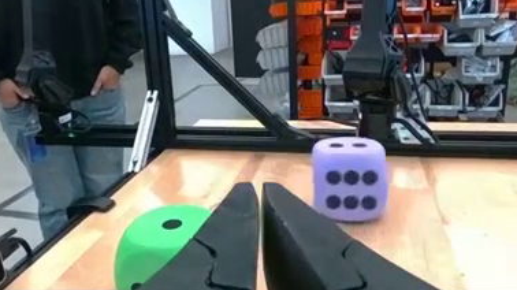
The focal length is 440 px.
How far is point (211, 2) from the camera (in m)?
4.621
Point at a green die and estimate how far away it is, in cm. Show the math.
Location: (157, 234)
Edge pixels: (115, 277), (187, 205)
Size in pixels = sqrt((187 - 115)^2 + (277 - 205)^2) = 102 px
Physical size ≈ 8.6 cm
Depth = focal length * physical size / size in pixels = 440 * 8.6 / 102 = 37.1 cm
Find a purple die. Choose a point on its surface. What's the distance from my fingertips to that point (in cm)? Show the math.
Where the fingertips would meet: pixel (254, 201), depth ≈ 10.9 cm
Purple die: pixel (349, 157), depth ≈ 49.3 cm
Ahead = object depth - fingertip depth = 49.3 - 10.9 = 38.4 cm
Right of the fingertips ≈ 14.3 cm
Down from the fingertips ≈ 1.7 cm
Distance = sqrt(ahead^2 + right^2 + down^2) = sqrt(38.4^2 + 14.3^2 + 1.7^2) = 41.0 cm
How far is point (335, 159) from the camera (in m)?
0.498
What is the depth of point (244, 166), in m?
0.690
